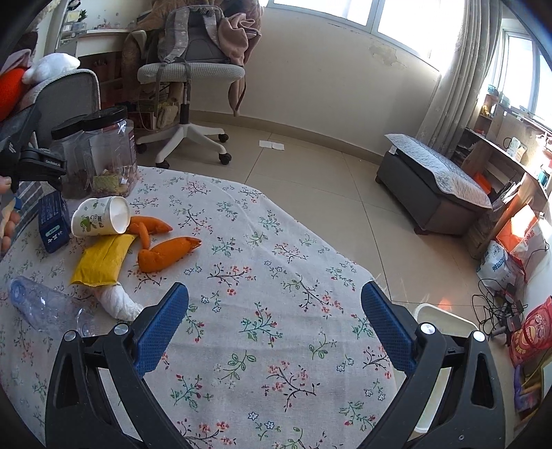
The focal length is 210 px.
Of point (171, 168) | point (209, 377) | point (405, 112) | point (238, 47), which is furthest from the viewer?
point (405, 112)

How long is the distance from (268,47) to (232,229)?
5.041 ft

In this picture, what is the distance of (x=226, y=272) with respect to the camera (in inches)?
10.14

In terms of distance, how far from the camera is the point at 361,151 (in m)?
1.557

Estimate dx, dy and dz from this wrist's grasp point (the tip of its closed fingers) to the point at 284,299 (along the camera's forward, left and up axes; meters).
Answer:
(0.115, -0.009, -0.052)

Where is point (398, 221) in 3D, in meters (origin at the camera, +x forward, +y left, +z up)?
(0.969, -0.632, 0.022)

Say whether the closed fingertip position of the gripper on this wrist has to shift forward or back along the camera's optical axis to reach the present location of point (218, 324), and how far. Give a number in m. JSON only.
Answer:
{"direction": "forward", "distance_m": 0.074}

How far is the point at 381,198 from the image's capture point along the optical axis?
1108 mm

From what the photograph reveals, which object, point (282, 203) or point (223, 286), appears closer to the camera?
point (223, 286)

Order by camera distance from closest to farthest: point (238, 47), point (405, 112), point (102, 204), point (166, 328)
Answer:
point (166, 328), point (102, 204), point (238, 47), point (405, 112)

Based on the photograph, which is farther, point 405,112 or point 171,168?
point 405,112

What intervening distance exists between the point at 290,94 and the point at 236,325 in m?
1.601

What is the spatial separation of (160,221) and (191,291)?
0.118m

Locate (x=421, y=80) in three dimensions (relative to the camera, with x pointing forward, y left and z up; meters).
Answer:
(1.073, -1.140, 1.142)

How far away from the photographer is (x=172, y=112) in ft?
4.310

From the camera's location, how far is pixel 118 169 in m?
0.289

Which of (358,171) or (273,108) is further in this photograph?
(273,108)

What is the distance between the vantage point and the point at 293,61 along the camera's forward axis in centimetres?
119.8

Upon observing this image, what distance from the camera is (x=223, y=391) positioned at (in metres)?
0.149

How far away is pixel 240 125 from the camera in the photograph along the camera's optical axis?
1539mm

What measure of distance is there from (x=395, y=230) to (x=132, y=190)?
1.020 meters

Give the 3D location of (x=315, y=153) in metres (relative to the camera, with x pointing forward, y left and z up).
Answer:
(1.388, -0.268, 0.494)

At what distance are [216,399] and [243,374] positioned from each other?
3.9 cm

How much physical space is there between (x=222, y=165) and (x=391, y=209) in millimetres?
926

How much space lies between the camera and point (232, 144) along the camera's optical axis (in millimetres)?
1231

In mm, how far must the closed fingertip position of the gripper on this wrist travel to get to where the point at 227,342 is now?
114

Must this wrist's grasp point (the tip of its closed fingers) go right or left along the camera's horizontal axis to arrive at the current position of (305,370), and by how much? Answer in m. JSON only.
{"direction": "right", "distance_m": 0.028}
